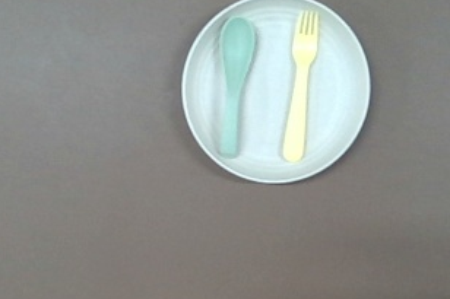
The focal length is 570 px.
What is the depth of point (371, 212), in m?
0.644
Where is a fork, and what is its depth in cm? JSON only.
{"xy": [309, 24], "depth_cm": 60.7}
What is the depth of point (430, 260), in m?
0.649
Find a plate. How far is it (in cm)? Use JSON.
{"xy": [338, 102], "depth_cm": 62.1}
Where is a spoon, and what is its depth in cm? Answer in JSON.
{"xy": [237, 37], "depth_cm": 60.3}
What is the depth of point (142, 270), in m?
0.661
